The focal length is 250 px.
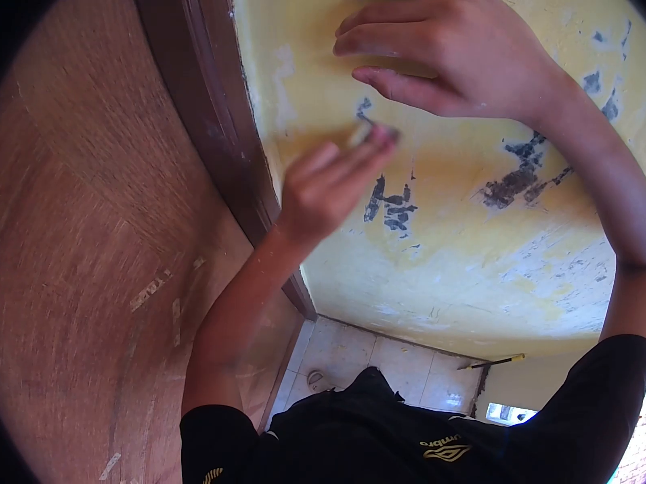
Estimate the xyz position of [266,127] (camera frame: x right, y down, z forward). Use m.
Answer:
(-0.071, -0.141, 0.278)

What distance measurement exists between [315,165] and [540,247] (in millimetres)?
334

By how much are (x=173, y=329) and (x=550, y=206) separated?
0.540 m

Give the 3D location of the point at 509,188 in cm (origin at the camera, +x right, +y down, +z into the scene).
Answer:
(20.5, -6.3, 21.6)

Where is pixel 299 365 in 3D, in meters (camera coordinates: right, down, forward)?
(-0.147, 0.720, 1.321)

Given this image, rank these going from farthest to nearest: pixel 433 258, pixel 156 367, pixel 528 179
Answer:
pixel 433 258, pixel 156 367, pixel 528 179

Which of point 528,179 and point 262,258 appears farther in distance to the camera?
point 262,258

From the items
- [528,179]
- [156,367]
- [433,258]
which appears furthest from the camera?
[433,258]

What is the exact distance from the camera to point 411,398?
3.984 ft

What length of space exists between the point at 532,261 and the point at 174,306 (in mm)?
560

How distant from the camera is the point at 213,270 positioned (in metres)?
0.398

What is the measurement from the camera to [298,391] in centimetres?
125.4

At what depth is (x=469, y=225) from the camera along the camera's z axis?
299 mm

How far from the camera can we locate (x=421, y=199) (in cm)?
29.9

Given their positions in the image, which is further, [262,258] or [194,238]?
[194,238]

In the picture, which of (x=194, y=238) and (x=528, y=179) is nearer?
(x=528, y=179)

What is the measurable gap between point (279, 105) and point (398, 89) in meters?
0.156

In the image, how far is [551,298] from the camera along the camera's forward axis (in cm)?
34.8

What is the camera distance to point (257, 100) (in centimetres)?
23.8

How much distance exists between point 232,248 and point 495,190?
0.421 meters

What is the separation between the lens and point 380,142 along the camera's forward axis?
0.756 feet

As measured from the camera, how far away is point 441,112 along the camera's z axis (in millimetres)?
131

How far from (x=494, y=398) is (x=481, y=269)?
126.3 centimetres
